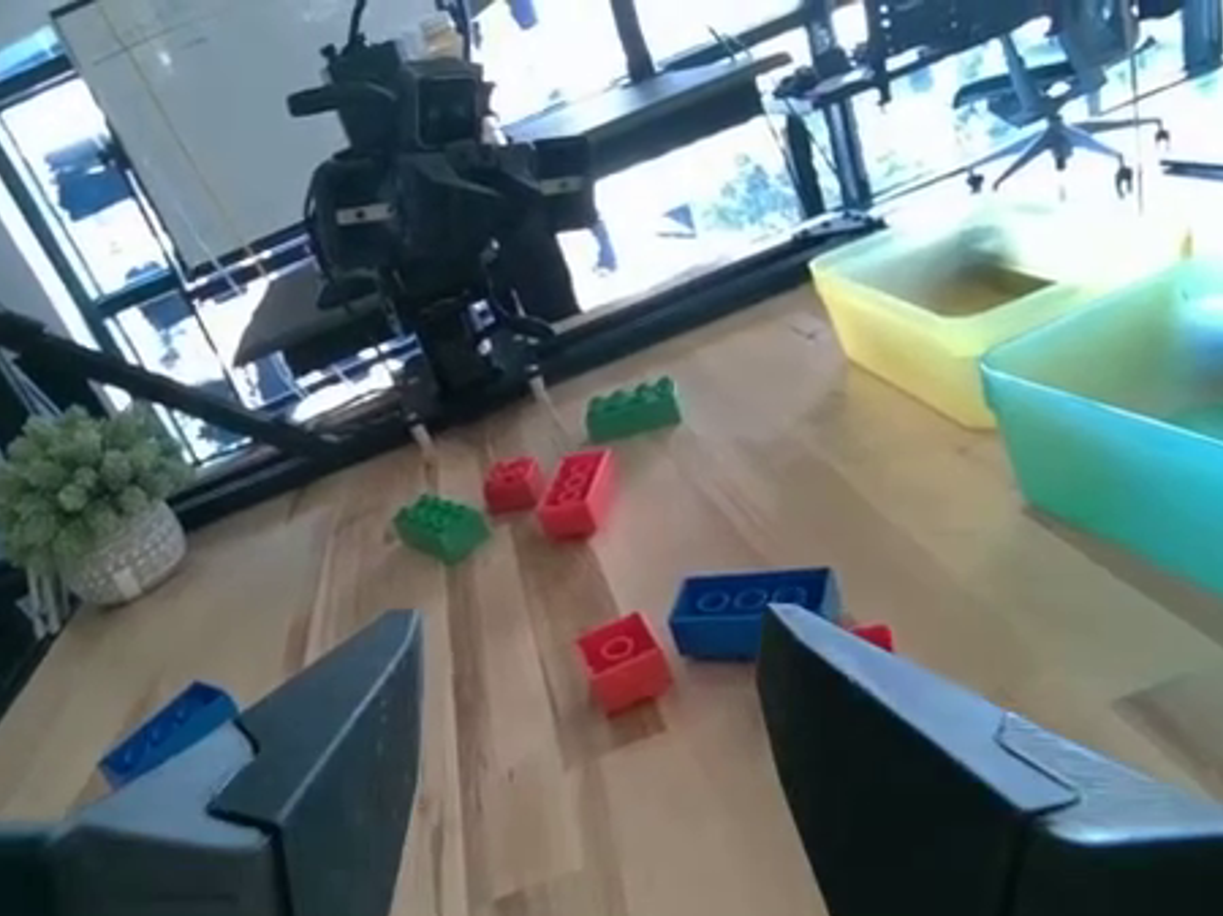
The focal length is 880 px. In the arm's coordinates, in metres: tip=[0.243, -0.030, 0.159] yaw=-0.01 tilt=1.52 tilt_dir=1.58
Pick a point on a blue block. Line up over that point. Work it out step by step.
Blue block: at (721, 602)
Where the gripper would land: below the image
Error right in the image ~ 0.027 m
Error up in the image ~ 0.236 m
Image right, in the arm's axes = (cos(yaw), sin(yaw)) = (cos(-0.01), sin(-0.01)) = (1.000, -0.010)
Image up, in the arm's axes = (-sin(yaw), cos(yaw)) = (0.010, 1.000)
Move = error right * image right + error up * image up = 0.027 * (1.000, -0.010) + 0.236 * (0.010, 1.000) = (0.029, 0.236) m
Goal = tip + move = (0.243, -0.030) + (0.029, 0.236) = (0.272, 0.206) m
Length of the move = sqrt(0.029**2 + 0.236**2) = 0.238 m
Already lined up (within 0.02 m)? 0.238 >= 0.02, so no
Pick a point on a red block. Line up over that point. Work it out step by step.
Red block: at (629, 675)
Where the gripper would land: below the image
Error right in the image ~ -0.019 m
Error up in the image ~ 0.209 m
Image right, in the arm's axes = (cos(yaw), sin(yaw)) = (cos(-0.01), sin(-0.01)) = (1.000, -0.010)
Image up, in the arm's axes = (-sin(yaw), cos(yaw)) = (0.010, 1.000)
Move = error right * image right + error up * image up = -0.019 * (1.000, -0.010) + 0.209 * (0.010, 1.000) = (-0.017, 0.209) m
Goal = tip + move = (0.243, -0.030) + (-0.017, 0.209) = (0.226, 0.179) m
Length of the move = sqrt((-0.017)**2 + 0.209**2) = 0.210 m
Already lined up (within 0.02 m)? 0.210 >= 0.02, so no
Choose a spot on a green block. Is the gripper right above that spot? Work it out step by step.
Green block: at (441, 528)
Where the gripper would land: below the image
Error right in the image ~ -0.115 m
Error up in the image ~ 0.397 m
Image right, in the arm's axes = (cos(yaw), sin(yaw)) = (cos(-0.01), sin(-0.01)) = (1.000, -0.010)
Image up, in the arm's axes = (-sin(yaw), cos(yaw)) = (0.010, 1.000)
Move = error right * image right + error up * image up = -0.115 * (1.000, -0.010) + 0.397 * (0.010, 1.000) = (-0.111, 0.398) m
Goal = tip + move = (0.243, -0.030) + (-0.111, 0.398) = (0.132, 0.368) m
Length of the move = sqrt((-0.111)**2 + 0.398**2) = 0.413 m
Lined up (within 0.02 m)? 0.413 >= 0.02, so no
